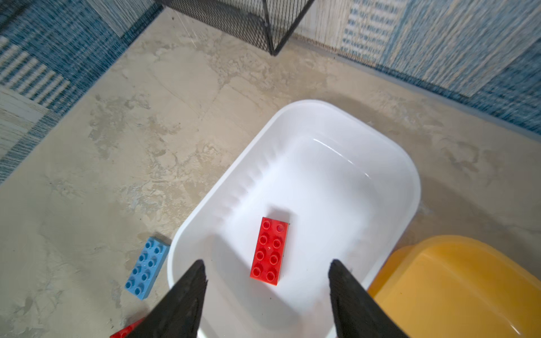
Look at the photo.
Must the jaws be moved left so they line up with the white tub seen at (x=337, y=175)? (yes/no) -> no
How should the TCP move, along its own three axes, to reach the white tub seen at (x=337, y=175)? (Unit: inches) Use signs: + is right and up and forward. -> 3.7, -1.3, 6.1
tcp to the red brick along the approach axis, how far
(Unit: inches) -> 3.6
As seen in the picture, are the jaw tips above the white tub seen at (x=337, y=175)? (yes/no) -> no
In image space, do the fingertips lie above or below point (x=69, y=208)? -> below
